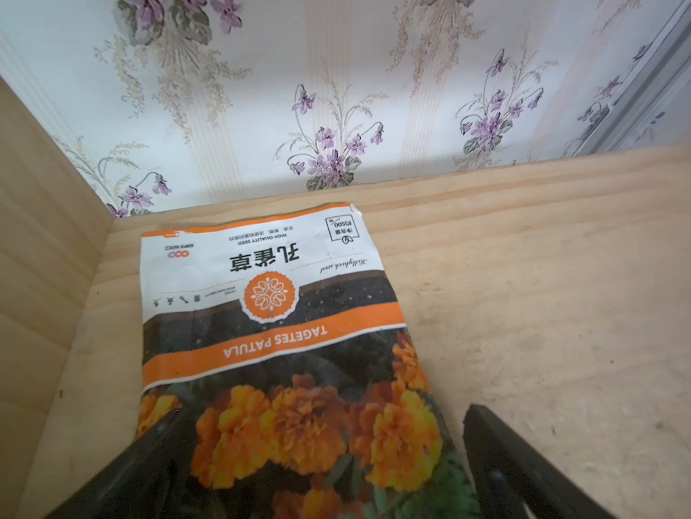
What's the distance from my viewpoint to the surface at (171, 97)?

The surface at (171, 97) sits about 214 millimetres away.

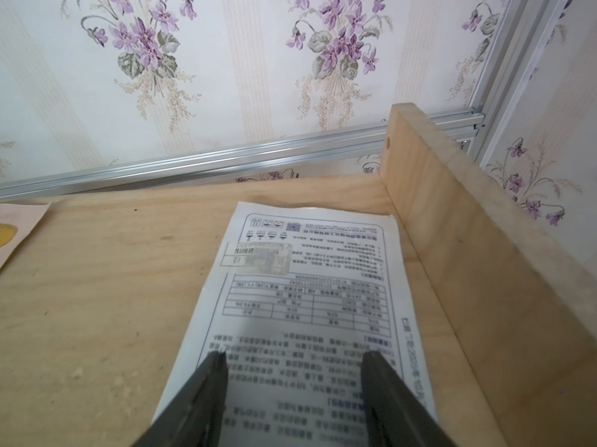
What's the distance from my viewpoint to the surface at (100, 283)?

The surface at (100, 283) sits about 139 millimetres away.

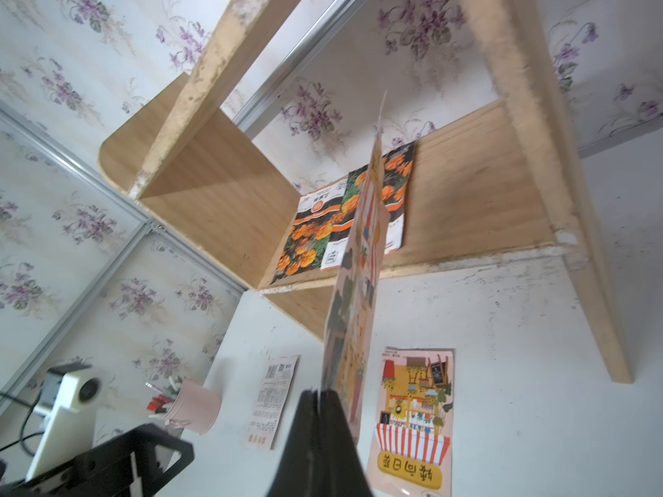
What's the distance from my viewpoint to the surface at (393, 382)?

The surface at (393, 382) sits about 440 millimetres away.

